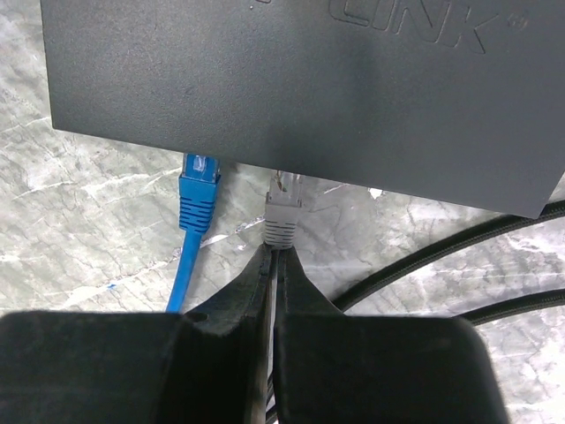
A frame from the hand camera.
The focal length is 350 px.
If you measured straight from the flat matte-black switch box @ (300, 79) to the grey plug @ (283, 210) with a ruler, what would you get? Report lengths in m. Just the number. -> 0.049
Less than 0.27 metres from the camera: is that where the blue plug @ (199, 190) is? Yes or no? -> yes
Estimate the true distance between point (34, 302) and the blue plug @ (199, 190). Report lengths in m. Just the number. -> 0.107
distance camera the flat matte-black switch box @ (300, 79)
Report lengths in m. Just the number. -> 0.097
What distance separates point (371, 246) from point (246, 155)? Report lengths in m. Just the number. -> 0.073
